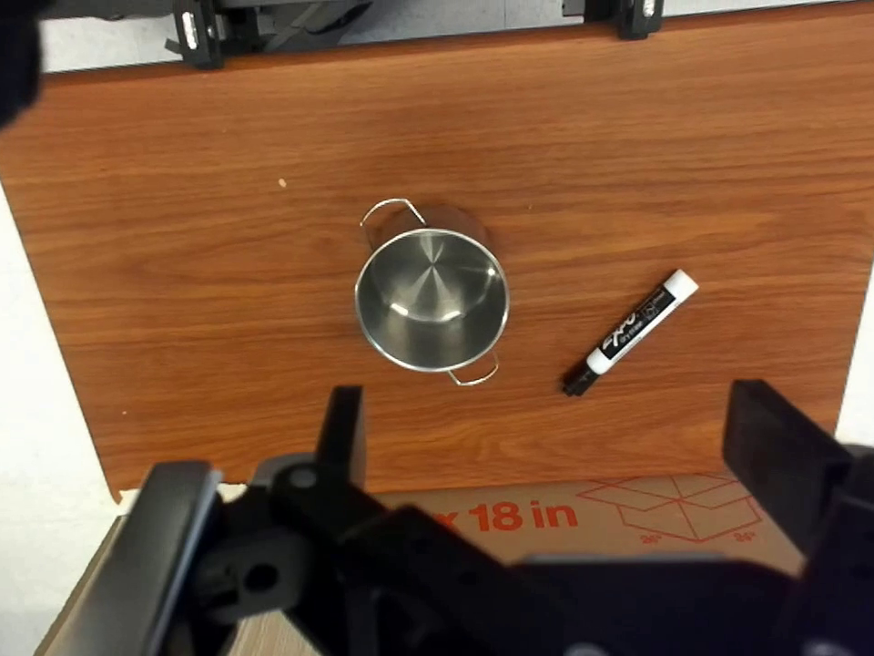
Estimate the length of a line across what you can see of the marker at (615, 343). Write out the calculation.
Actual span ~ 12.5 cm
Endpoints: (563, 392), (689, 277)
Span in the image = sqrt((689 - 563)**2 + (392 - 277)**2) = 171 px
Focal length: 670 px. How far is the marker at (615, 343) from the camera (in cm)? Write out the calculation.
Distance from the camera = focal length * actual span / span in the image = 670 * 12.5 / 171 = 49.0 cm
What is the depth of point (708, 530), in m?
0.523
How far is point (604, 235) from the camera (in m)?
0.462
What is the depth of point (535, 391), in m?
0.517
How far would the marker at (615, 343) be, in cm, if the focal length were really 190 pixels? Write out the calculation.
Distance from the camera = focal length * actual span / span in the image = 190 * 12.5 / 171 = 13.9 cm
